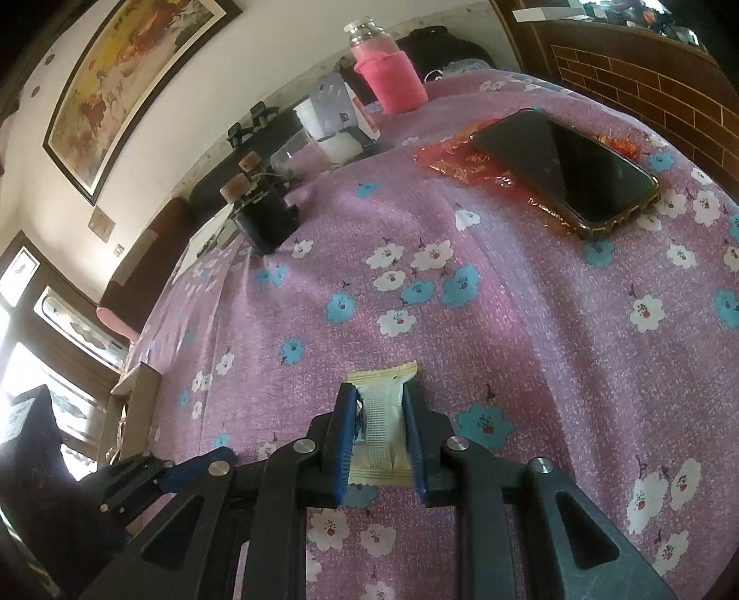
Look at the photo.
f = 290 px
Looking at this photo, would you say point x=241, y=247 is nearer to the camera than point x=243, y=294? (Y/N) N
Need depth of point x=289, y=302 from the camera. 8.6 in
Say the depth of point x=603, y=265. 4.2 in
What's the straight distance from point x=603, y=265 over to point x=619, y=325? 1.4 in
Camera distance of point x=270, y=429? 6.3 in
